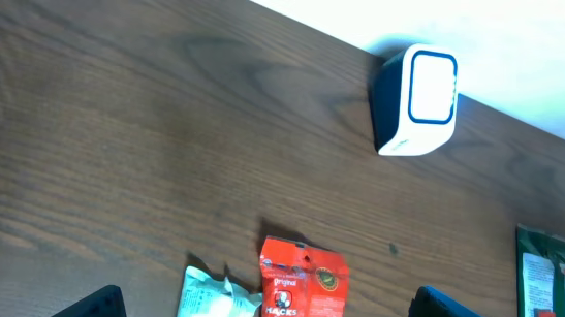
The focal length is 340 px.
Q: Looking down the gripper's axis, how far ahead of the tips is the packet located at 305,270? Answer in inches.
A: 8
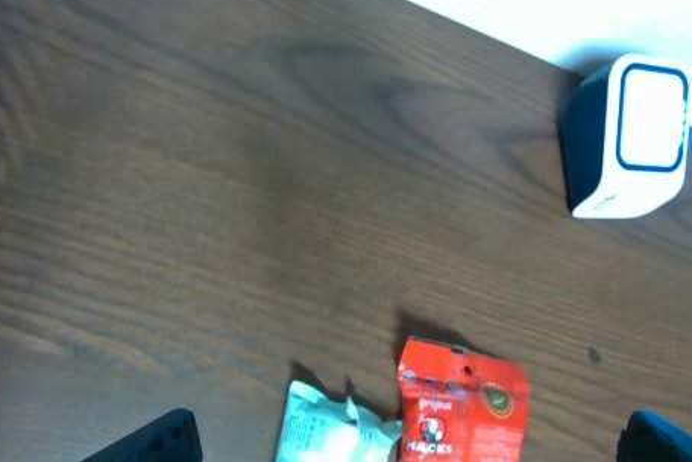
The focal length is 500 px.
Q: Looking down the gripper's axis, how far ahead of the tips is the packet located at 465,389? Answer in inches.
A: 8
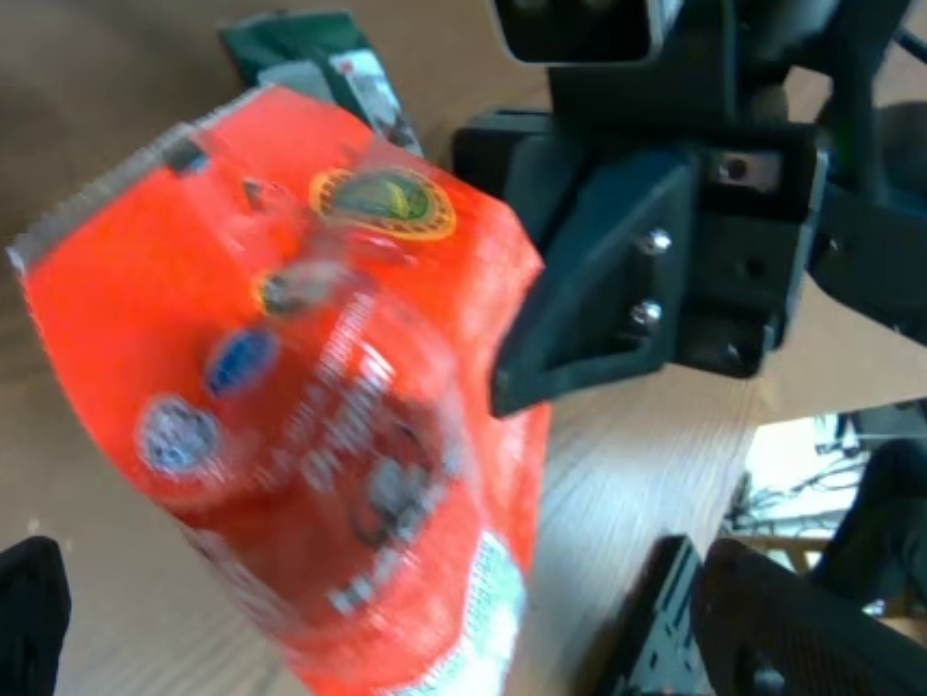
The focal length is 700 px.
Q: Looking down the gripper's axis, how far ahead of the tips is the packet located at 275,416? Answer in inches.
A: 1
